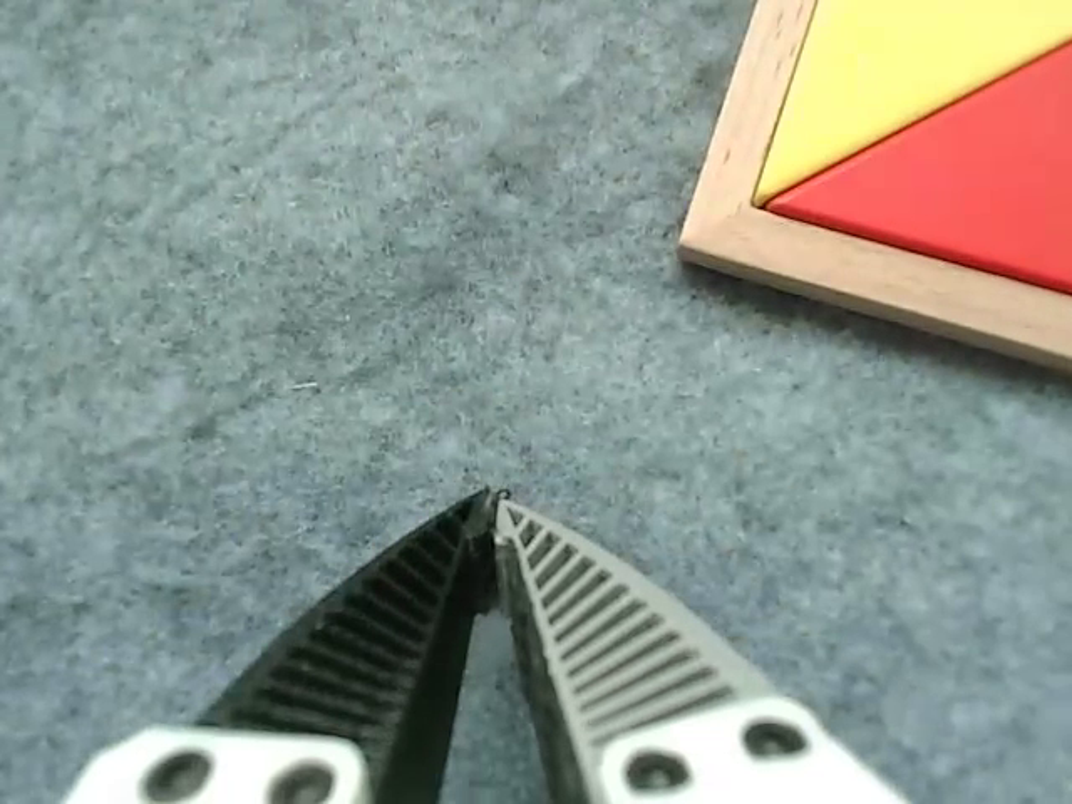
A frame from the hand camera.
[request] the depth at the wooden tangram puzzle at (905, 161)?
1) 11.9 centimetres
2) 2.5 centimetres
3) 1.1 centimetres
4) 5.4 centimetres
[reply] 1
